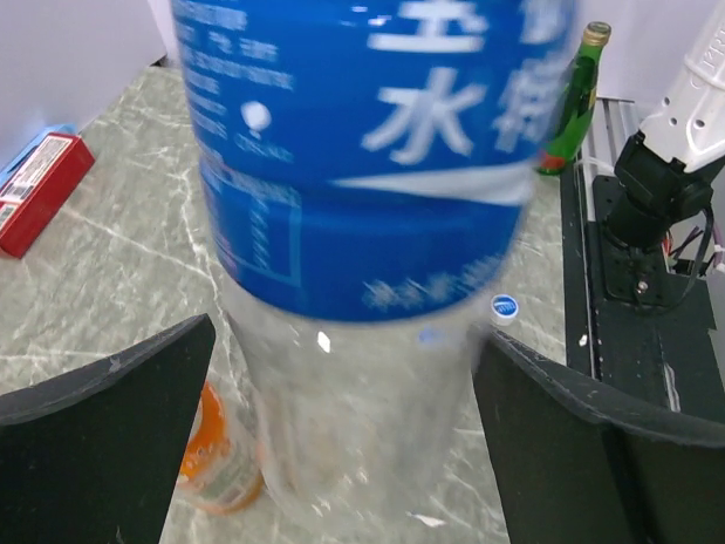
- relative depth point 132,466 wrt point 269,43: 1.7 inches
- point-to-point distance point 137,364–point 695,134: 18.5 inches
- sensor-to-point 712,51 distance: 13.9 inches
